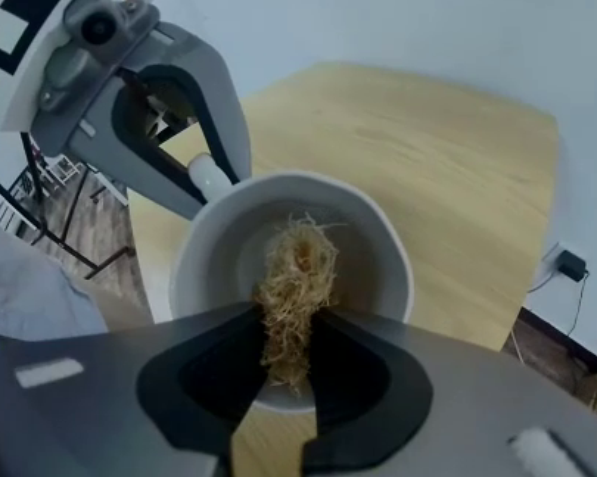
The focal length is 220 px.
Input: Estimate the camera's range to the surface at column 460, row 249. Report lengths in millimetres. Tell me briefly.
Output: I'd estimate 177 millimeters.
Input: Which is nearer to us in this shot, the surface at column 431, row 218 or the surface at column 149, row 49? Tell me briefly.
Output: The surface at column 149, row 49 is closest.
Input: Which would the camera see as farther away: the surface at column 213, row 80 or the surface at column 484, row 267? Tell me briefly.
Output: That would be the surface at column 484, row 267.
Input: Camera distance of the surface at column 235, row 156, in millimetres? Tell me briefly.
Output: Roughly 106 millimeters from the viewpoint.
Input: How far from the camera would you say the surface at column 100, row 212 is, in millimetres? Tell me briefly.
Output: The camera is 1620 millimeters from the surface at column 100, row 212.
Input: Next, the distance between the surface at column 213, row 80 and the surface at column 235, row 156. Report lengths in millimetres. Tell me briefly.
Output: Just about 43 millimeters.
